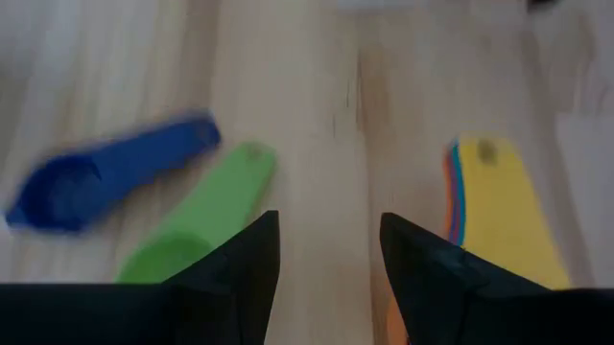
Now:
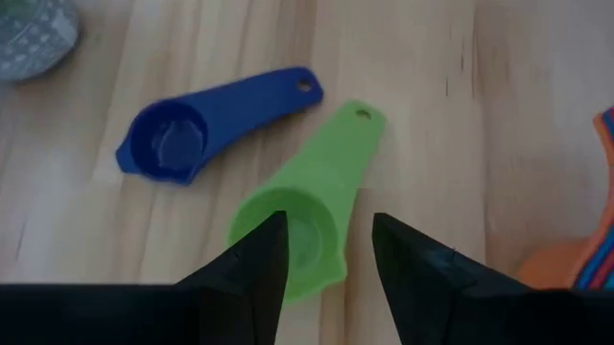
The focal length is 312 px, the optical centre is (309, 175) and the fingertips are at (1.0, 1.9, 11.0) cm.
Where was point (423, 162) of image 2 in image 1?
[311, 198]
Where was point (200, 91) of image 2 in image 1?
[101, 146]
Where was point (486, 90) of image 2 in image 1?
[368, 128]
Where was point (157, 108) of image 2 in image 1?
[55, 163]
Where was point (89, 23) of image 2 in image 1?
out of view
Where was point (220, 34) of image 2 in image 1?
[124, 80]
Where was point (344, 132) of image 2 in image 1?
[235, 174]
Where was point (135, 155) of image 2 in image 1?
[28, 210]
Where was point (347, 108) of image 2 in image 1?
[242, 150]
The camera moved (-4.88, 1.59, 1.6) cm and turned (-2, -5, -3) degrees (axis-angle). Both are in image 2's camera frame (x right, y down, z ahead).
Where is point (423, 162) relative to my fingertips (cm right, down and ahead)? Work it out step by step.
Match in image 1: (311, 198)
Lens distortion: small
Corrected for the turn = (311, 198) rotated by (2, 5, 3) degrees = (337, 188)
Parallax in x = 337 − 423 = -86 px
Pixels from centre = 337 − 309 = 28 px
Depth = (focal length × move right − pixels from centre × move ahead) ÷ parallax = (312 × (-4.88) − 28 × 1.6) ÷ (-86) = (-1522.56 − 44.8) ÷ (-86) = -1567.36 ÷ (-86) = 18.2 cm
Right of the camera = (x − centre x) × depth ÷ focal length = (423 − 309) × 18.2 ÷ 312 = 6.6 cm
Down from the camera = (y − centre y) × depth ÷ focal length = (162 − 175) × 18.2 ÷ 312 = -0.8 cm
Offset = (right, down, depth) − fingertips = (6.6, -0.8, 18.2) − (1.0, 1.9, 11.0) = (5.6, -2.7, 7.2) cm
Is that point where the fingertips would close? no
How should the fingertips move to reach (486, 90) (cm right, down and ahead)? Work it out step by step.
Match in image 1: (368, 128)
Lens distortion: small
Corrected for the turn = (368, 128) rotated by (2, 5, 3) degrees = (400, 120)
Parallax in x = 400 − 486 = -86 px
Pixels from centre = 400 − 309 = 91 px
Depth = (focal length × move right − pixels from centre × move ahead) ÷ parallax = (312 × (-4.88) − 91 × 1.6) ÷ (-86) = (-1522.56 − 145.6) ÷ (-86) = -1668.16 ÷ (-86) = 19.4 cm
Right of the camera ≈ 11.2 cm
Down from the camera ≈ -5.4 cm
Offset = (right, down, depth) − fingertips = (11.2, -5.4, 19.4) − (1.0, 1.9, 11.0) = (10.2, -7.3, 8.4) cm
Is that point where the fingertips would close? no
